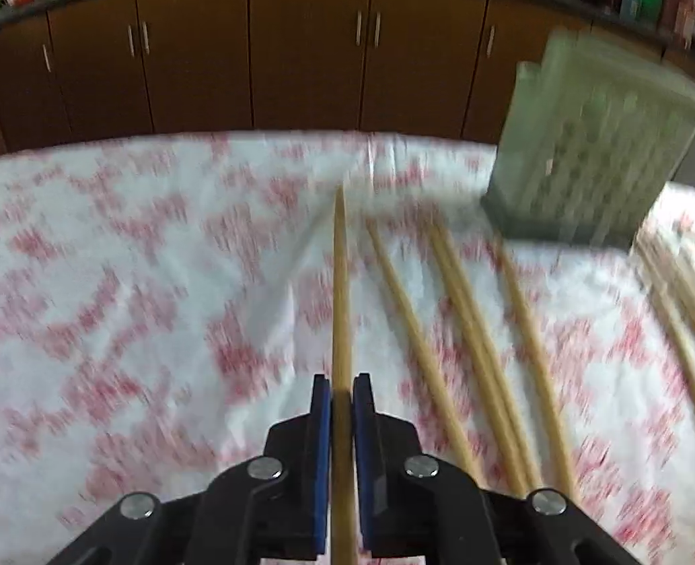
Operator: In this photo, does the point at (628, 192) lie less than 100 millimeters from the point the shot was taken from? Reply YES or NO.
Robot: NO
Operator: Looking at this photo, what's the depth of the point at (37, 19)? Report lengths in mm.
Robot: Around 924 millimeters.
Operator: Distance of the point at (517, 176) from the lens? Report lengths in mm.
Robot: Close to 239 millimeters.
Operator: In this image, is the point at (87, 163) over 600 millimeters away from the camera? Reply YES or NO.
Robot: NO
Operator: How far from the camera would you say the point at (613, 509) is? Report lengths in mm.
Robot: It's roughly 140 millimeters from the lens.
